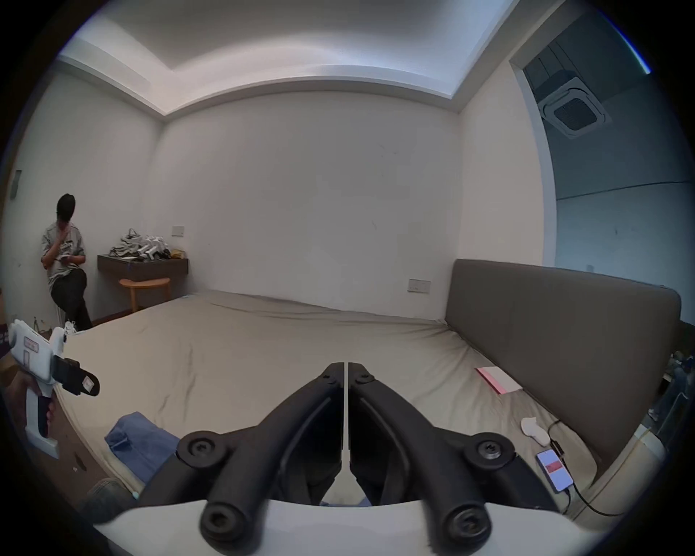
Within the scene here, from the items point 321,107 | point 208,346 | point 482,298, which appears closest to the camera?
point 208,346

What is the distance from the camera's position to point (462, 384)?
2.163ft

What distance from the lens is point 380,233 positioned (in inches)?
57.28

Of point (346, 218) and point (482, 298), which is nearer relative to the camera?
point (482, 298)

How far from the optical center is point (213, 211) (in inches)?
57.20

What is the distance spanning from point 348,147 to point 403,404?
1.68 m

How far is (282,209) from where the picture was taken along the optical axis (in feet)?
4.74

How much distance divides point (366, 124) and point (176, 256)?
77.48 inches

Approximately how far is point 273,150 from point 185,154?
1.05 meters

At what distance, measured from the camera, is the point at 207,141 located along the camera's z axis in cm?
136.4

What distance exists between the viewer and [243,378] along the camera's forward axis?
575 mm

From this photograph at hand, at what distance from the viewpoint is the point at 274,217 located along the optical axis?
4.768ft

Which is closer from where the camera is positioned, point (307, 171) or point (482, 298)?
point (482, 298)

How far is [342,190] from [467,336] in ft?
4.30

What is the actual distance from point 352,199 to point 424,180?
0.59 meters

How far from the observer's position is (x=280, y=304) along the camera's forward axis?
55.56 inches

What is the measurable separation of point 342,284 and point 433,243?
2.458 ft

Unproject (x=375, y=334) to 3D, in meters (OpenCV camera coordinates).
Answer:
(0.157, 0.319, 1.126)

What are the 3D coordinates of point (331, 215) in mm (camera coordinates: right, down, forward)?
(-116, -454, 1447)

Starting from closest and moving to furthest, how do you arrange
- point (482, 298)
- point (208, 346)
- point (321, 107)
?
point (208, 346) → point (482, 298) → point (321, 107)

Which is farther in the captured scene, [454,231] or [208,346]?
[454,231]

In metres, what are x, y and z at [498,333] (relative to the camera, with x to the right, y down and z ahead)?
(0.747, 0.273, 0.814)

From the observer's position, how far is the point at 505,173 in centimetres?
85.8
